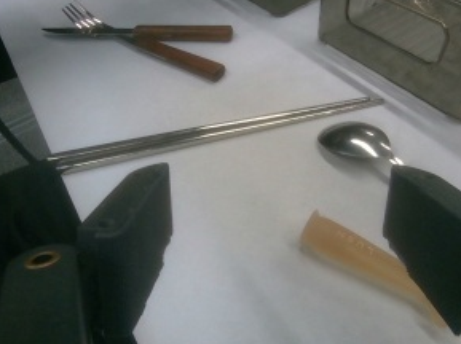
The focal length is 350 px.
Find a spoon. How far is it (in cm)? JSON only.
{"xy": [353, 140], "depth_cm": 23.0}
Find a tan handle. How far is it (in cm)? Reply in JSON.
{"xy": [166, 32], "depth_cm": 33.3}
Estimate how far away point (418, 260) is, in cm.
8.6
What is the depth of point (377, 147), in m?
0.22
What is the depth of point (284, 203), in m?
0.21
